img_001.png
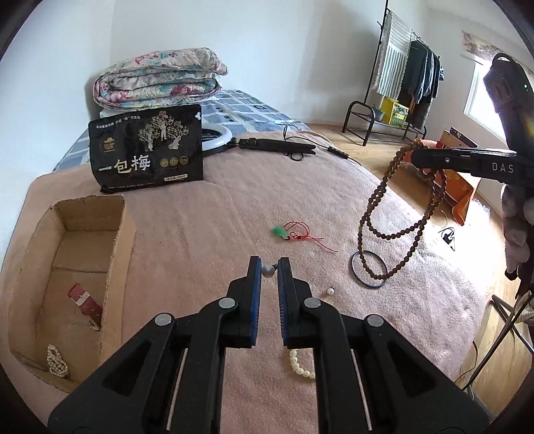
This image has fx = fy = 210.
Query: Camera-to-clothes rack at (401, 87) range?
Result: ~163.7 cm
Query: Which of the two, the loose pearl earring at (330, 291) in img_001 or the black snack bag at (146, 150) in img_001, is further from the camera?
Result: the black snack bag
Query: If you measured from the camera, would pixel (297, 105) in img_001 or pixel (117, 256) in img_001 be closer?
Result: pixel (117, 256) in img_001
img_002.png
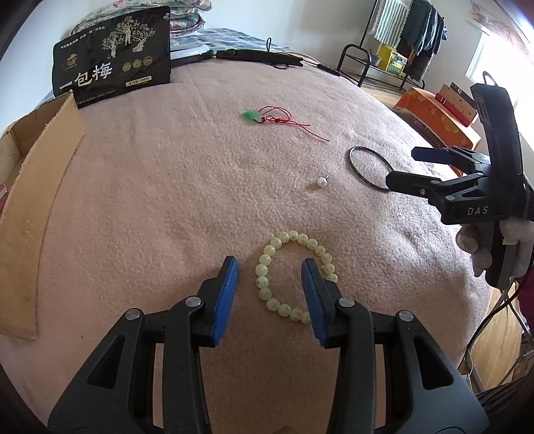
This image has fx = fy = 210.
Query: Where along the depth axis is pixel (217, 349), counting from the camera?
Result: ~9.5 cm
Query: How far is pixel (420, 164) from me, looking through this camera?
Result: ~26.0 cm
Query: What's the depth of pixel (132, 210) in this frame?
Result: ~13.3 cm
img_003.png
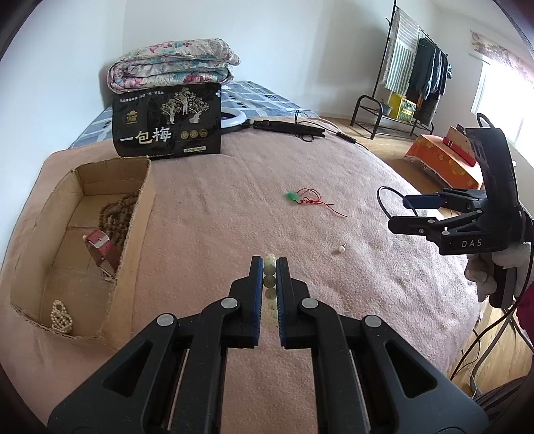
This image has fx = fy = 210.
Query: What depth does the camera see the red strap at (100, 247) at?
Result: ~15.3 cm
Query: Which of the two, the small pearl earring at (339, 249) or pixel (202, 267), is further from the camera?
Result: the small pearl earring at (339, 249)
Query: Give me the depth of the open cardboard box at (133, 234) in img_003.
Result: ~18.5 cm
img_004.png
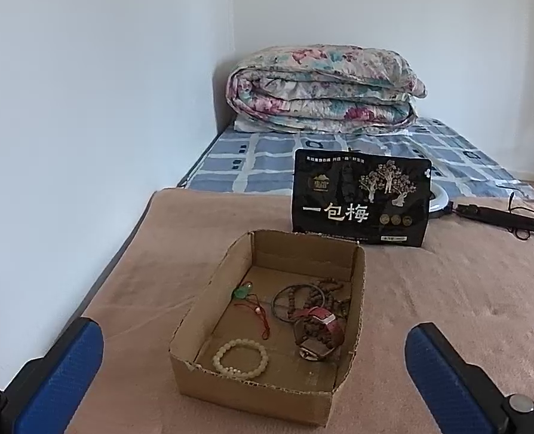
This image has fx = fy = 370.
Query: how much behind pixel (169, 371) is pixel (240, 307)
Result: ~9.6 cm
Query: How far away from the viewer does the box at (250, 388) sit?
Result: ~30.0 cm
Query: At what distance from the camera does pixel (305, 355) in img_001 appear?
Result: ~18.4 cm
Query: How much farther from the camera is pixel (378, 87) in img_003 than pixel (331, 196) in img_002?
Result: 138.5 cm
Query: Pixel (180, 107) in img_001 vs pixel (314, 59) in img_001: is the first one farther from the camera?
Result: no
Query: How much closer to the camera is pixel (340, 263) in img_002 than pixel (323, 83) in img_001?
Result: 159.3 cm
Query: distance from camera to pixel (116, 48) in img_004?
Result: ~55.0 cm
